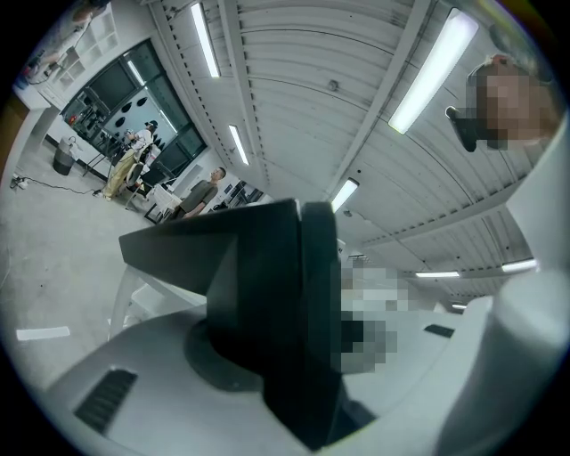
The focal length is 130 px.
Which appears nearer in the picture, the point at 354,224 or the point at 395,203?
the point at 395,203

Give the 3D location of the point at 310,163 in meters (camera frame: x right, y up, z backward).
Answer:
(0.486, 1.229, -2.418)

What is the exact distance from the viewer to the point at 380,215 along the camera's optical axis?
238.6cm

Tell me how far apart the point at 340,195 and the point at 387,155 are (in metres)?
0.971

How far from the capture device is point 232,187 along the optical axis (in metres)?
5.149

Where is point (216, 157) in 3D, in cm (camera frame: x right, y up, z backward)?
(-221.6, 229.3, -383.3)

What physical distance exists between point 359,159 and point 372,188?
0.582 m

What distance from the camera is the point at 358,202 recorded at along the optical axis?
2.497 meters

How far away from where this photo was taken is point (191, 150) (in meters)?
3.191

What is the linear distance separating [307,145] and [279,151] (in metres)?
0.770

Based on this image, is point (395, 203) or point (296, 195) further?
point (296, 195)

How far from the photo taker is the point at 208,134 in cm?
303.1

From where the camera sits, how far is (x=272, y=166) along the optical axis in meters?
3.236

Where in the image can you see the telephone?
(267,294)

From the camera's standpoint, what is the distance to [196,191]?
1.657 meters

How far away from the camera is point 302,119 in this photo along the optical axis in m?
1.678

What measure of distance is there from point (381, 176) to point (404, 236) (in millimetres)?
1472

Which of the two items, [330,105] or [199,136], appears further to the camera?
[199,136]
